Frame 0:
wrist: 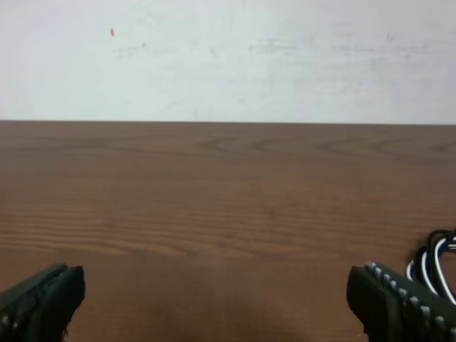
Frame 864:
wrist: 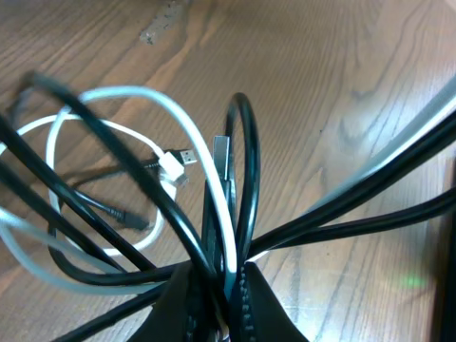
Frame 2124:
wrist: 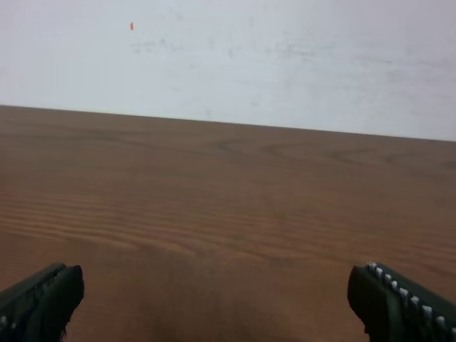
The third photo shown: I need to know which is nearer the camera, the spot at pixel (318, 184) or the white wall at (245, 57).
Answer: the spot at pixel (318, 184)
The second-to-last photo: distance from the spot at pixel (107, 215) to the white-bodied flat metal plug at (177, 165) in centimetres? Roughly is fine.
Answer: roughly 7 centimeters
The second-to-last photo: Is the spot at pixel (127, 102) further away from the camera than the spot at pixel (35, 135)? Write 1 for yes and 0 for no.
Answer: 1
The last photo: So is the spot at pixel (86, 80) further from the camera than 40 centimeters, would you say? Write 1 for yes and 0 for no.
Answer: 1
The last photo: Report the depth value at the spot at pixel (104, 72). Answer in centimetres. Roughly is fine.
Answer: roughly 57 centimeters
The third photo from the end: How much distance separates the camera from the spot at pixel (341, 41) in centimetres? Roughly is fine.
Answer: roughly 54 centimeters
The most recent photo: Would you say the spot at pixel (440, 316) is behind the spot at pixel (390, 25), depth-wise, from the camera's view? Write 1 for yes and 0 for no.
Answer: 0
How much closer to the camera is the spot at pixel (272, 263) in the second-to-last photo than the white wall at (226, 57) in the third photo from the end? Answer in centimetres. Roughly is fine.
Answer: 27 centimeters
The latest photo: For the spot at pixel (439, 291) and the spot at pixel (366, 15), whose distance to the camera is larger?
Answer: the spot at pixel (366, 15)
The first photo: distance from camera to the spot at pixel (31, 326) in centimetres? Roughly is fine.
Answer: roughly 7 centimeters
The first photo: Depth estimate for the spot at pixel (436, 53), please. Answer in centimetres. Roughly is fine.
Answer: roughly 55 centimeters
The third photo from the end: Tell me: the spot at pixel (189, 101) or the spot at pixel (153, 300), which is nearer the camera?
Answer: the spot at pixel (153, 300)
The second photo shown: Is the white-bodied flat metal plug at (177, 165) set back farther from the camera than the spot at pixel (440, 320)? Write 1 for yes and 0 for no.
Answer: 0
